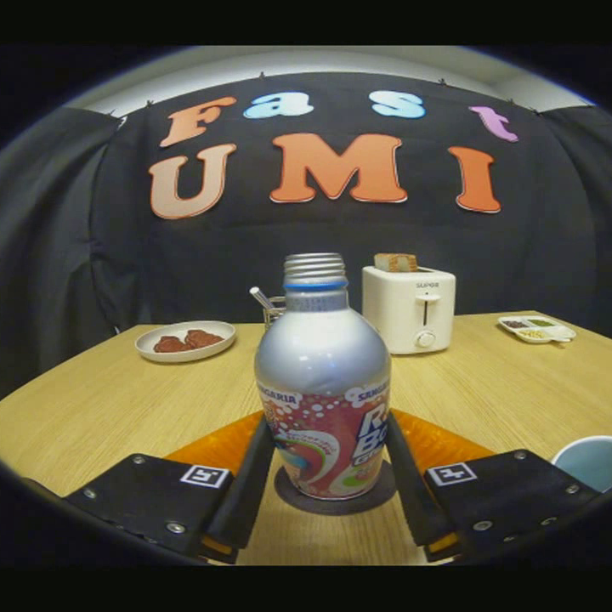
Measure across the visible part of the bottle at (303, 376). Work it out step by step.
True span ≈ 5.5 cm
Opposite edges: (256, 376), (389, 376)
Apparent span = 389 - 256 = 133 px
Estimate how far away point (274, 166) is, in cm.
59.9
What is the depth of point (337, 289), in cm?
11.1
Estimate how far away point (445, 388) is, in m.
0.315
